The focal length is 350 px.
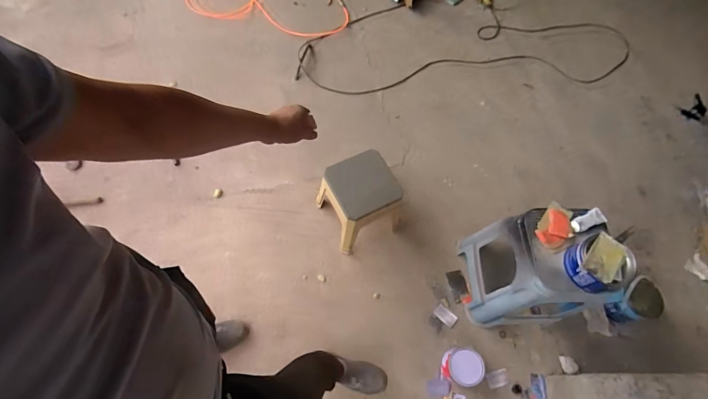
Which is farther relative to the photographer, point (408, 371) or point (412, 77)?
point (412, 77)

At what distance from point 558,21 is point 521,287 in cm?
172.6

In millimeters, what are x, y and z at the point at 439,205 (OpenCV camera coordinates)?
(397, 30, 1639)

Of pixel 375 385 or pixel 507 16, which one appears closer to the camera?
pixel 375 385

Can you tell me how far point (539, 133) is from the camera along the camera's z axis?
180.5 centimetres

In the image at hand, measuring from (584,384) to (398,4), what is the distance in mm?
2024

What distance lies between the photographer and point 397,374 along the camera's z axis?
1.309 m

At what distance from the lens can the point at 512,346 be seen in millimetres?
1386

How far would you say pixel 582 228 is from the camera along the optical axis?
1101 mm

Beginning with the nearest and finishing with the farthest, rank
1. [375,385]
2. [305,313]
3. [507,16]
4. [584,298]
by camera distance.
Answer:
[584,298] → [375,385] → [305,313] → [507,16]

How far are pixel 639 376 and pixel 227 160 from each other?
5.821 feet

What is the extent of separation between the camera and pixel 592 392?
1.158 meters

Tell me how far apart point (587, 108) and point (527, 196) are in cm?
64.4

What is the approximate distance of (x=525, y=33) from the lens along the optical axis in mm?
2002

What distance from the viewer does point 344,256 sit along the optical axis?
4.918ft

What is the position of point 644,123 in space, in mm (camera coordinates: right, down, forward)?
(1460, -382, 1780)

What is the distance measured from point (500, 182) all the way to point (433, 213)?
1.205 ft

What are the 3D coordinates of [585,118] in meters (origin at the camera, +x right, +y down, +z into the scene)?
(1.188, -0.417, 1.822)

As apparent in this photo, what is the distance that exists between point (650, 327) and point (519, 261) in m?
0.831

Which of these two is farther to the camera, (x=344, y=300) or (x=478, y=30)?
(x=478, y=30)

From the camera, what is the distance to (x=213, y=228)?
59.65 inches

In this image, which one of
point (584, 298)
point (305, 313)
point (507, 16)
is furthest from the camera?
point (507, 16)

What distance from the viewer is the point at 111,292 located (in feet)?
0.915
